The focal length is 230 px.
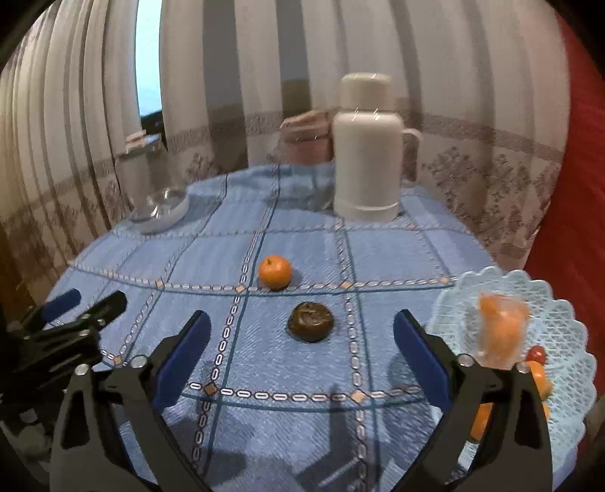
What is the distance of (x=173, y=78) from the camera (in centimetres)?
39.9

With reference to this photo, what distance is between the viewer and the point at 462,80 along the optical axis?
0.376m

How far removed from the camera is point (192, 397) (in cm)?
16.1

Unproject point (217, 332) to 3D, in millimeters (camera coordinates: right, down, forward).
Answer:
(-86, 89, 223)

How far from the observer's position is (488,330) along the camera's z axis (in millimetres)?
146

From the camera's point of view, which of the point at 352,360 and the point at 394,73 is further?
the point at 394,73

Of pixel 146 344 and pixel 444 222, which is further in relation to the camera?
pixel 444 222

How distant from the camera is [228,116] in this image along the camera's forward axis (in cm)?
51.9

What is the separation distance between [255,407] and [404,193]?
1.552ft

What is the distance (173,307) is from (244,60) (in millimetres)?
527

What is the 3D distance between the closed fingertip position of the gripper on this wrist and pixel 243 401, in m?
0.108

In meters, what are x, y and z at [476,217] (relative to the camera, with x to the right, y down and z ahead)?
(0.579, -0.099, 0.595)

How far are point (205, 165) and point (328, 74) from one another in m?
0.400

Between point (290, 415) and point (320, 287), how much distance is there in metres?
0.147

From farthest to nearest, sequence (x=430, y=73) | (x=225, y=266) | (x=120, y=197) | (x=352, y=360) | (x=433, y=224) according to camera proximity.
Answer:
(x=120, y=197) > (x=430, y=73) > (x=433, y=224) > (x=225, y=266) > (x=352, y=360)

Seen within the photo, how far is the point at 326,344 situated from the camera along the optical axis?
0.204 meters

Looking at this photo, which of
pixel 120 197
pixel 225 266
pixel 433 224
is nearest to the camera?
pixel 225 266

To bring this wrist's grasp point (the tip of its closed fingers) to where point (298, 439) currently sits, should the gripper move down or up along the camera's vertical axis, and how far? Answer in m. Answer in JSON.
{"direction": "down", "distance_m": 0.107}

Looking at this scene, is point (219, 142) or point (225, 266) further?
point (219, 142)

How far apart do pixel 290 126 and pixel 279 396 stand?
365 mm

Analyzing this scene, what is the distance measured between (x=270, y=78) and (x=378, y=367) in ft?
1.927

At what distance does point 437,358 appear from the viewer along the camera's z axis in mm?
69

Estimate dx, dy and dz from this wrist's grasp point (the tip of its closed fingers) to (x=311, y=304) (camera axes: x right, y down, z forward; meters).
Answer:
(0.010, 0.018, 0.092)

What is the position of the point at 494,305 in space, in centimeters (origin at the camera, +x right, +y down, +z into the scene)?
(17.3, 5.1, 14.7)

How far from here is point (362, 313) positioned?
22.8 cm

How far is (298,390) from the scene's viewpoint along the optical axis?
0.550ft

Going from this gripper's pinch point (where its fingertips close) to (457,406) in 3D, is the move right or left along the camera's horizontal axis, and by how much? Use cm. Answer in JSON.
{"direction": "right", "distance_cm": 4.6}
